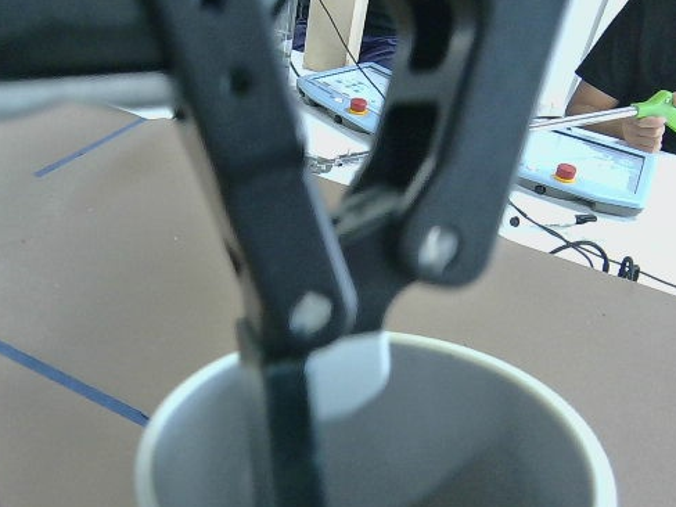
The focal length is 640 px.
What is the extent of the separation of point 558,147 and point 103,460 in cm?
95.2

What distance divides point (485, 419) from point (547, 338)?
46.2cm

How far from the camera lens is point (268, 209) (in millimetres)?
87

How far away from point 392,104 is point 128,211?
1.895ft

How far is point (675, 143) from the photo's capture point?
4.566 feet

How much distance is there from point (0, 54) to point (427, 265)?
0.219 feet

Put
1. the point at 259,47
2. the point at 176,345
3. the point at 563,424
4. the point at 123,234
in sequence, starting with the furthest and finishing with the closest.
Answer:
1. the point at 123,234
2. the point at 176,345
3. the point at 563,424
4. the point at 259,47

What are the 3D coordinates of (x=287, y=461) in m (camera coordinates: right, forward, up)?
(-0.008, 0.103, -0.034)

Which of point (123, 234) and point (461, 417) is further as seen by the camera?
point (123, 234)

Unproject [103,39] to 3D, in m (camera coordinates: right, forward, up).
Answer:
(-0.029, 0.078, 0.027)

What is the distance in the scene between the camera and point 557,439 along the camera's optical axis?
0.130 meters

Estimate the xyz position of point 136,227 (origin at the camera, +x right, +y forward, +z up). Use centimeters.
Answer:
(-19.9, 62.1, 2.5)

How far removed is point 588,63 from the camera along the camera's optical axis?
1.489 meters

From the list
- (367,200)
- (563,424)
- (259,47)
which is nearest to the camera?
(259,47)

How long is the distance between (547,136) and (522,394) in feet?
3.613

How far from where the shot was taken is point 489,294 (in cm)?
62.2

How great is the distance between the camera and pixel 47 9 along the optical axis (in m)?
0.075

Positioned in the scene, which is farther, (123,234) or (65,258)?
(123,234)

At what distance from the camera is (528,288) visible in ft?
2.094

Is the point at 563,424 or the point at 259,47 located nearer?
the point at 259,47

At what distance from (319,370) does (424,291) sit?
0.515m

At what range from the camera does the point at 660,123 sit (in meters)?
1.176

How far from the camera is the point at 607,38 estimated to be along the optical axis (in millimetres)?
1458
